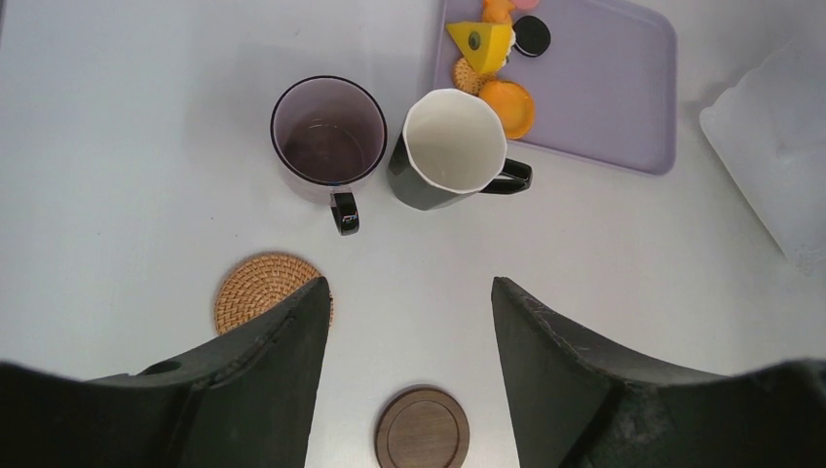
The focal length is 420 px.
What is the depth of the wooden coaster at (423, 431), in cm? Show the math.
Physical size: about 8.8 cm
Opposite edges: (377, 428), (469, 428)
Size in the image = 469 - 377 = 92 px
Depth = focal length * physical size / size in the image = 420 * 8.8 / 92 = 40.2 cm
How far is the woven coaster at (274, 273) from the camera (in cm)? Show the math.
Physical size: about 8.4 cm
Opposite edges: (214, 313), (298, 258)
Size in the image = sqrt((298 - 214)^2 + (313 - 258)^2) = 100 px
Depth = focal length * physical size / size in the image = 420 * 8.4 / 100 = 35.3 cm
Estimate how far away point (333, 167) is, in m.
0.399
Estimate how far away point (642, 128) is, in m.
0.505
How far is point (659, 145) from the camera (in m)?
0.508
